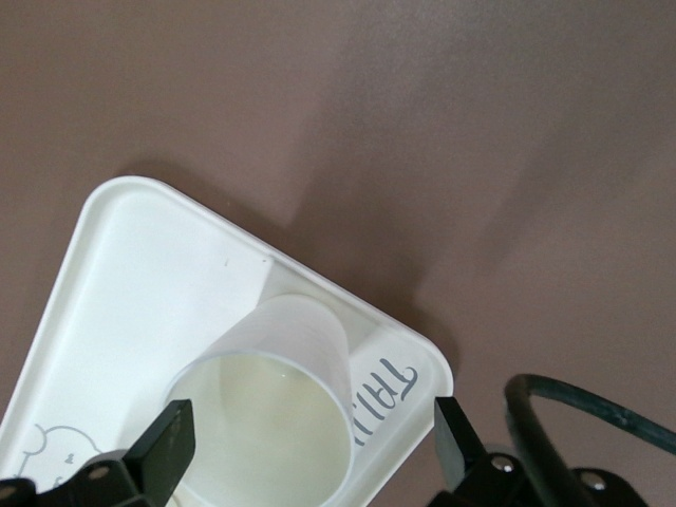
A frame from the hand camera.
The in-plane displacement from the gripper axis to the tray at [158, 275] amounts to 9.0 cm left and 4.1 cm up.
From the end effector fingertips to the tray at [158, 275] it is 12.1 cm.
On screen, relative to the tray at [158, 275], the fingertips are lower.
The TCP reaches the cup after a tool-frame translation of 2.2 cm left, 3.9 cm down and 2.1 cm forward.
